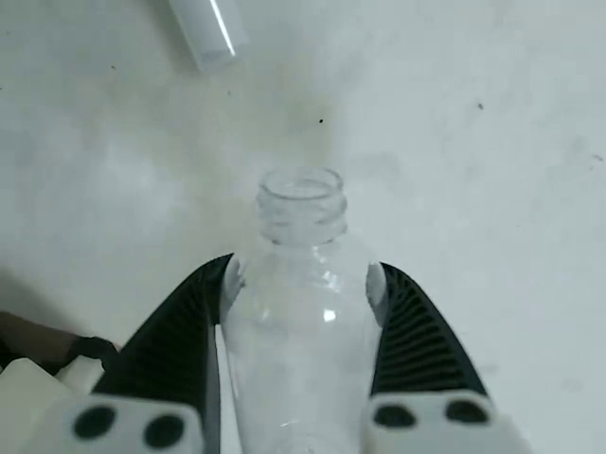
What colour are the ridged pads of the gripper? Black
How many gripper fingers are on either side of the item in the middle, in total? Two
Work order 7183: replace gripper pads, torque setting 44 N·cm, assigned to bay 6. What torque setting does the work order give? 44 N·cm
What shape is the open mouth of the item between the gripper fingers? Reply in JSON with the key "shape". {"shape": "round"}
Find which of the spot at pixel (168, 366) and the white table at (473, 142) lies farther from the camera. The white table at (473, 142).
